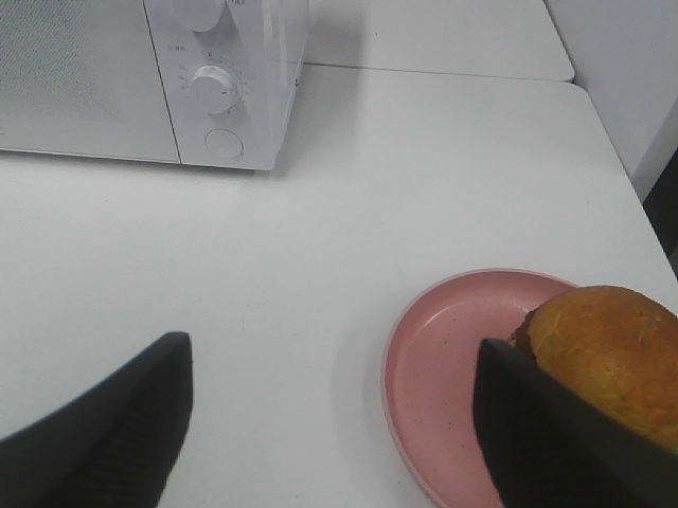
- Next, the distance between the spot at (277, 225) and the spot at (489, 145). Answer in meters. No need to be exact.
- A straight line from the spot at (277, 225) to the spot at (489, 145) would be 0.26m long.
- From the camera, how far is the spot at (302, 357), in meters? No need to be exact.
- In camera coordinates, the spot at (302, 357) has a depth of 0.40m.
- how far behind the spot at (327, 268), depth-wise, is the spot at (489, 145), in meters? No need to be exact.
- Compared with the spot at (327, 268), the spot at (489, 145) is farther from the lens by 0.13m.
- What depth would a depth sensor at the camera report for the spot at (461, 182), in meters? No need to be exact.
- The spot at (461, 182) lies at roughly 0.54m from the camera.
